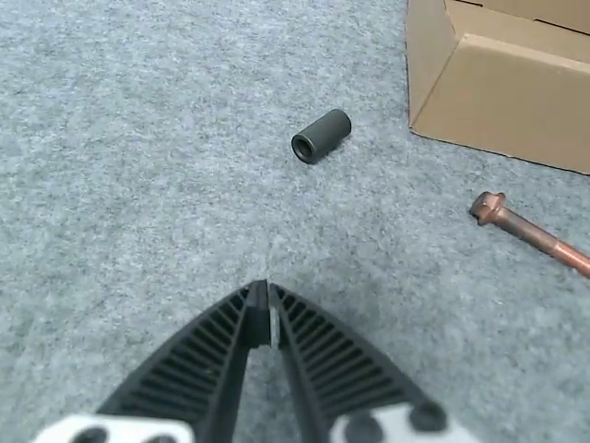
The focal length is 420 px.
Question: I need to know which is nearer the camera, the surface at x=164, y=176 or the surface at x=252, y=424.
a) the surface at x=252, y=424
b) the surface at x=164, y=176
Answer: a

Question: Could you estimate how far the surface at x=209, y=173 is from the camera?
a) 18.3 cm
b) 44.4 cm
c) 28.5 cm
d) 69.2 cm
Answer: a

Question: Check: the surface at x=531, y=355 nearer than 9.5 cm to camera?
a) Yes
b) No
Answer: b

